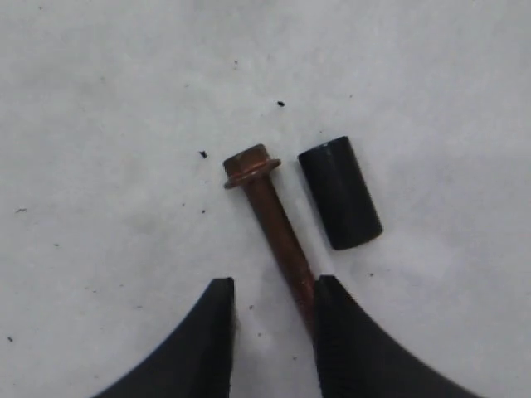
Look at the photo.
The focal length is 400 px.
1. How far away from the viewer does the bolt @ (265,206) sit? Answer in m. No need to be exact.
Approximately 0.13 m.
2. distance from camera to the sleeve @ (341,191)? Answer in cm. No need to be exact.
Approximately 13 cm.
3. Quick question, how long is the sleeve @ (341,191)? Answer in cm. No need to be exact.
Best guess, 3 cm.
